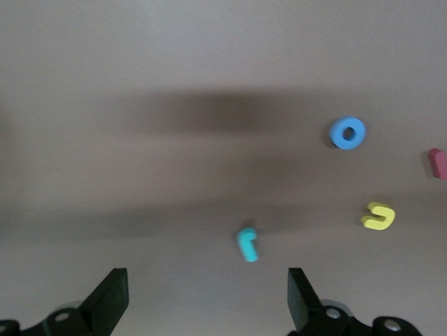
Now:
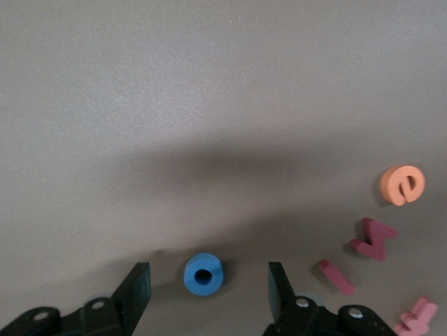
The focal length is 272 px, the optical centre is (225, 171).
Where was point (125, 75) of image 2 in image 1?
out of view
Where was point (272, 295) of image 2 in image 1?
on the gripper
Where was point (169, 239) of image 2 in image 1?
[332, 94]
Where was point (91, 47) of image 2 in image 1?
out of view
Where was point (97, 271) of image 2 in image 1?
[267, 106]
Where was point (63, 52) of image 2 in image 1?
out of view
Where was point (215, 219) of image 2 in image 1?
[374, 87]
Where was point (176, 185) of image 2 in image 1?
[357, 48]
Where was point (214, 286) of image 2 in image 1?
[354, 141]
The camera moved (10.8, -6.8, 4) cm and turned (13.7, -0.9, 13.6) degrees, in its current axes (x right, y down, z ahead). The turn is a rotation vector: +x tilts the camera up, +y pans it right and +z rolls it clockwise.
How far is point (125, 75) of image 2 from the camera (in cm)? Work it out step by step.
Match in image 1: out of view, so can't triangulate
Depth ≈ 15.3 cm
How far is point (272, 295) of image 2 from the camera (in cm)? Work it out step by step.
Match in image 1: it moves with the camera, so can't triangulate
Depth ≈ 13.9 cm
